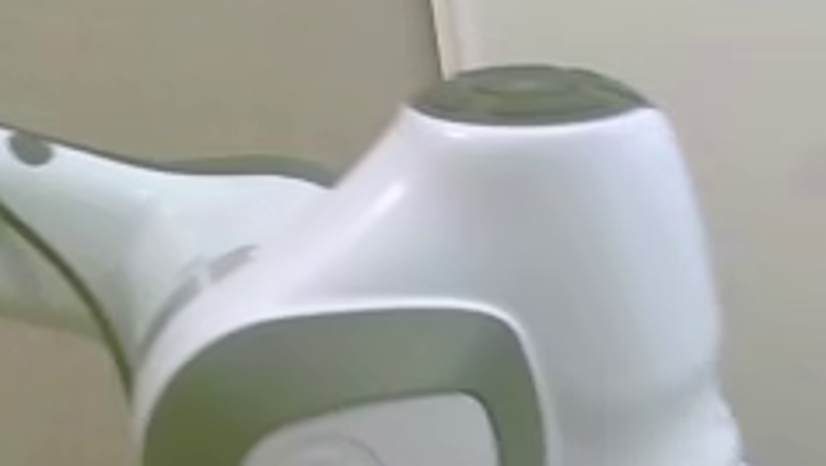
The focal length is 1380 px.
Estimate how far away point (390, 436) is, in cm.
36.6
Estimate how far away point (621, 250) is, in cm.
38.4
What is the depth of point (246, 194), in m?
0.46
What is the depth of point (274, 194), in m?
0.46
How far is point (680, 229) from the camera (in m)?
0.40
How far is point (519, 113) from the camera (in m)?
0.38
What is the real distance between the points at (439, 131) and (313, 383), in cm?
7.8
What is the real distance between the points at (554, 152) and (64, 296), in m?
0.19
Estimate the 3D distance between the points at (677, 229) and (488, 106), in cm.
6.5
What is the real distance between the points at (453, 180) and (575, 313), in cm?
5.1
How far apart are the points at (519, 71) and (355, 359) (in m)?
0.11
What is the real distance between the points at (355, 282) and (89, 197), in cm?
12.7
